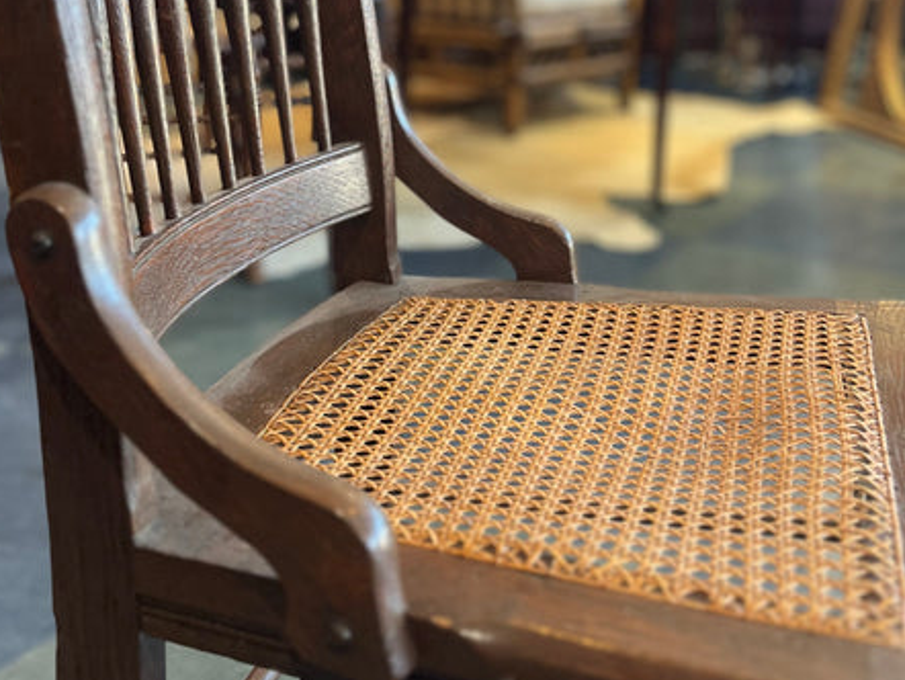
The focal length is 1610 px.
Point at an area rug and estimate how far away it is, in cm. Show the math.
Location: (584, 162)
Edge pixels: (269, 261), (826, 117)
Size in the image = sqrt((826 - 269)^2 + (261 - 117)^2) = 575 px
Real size: about 152.1 cm
Depth = focal length * real size / size in the image = 1610 * 152.1 / 575 = 425.9 cm
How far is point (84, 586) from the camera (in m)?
1.704
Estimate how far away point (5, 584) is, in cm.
235.4
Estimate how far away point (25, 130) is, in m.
1.678
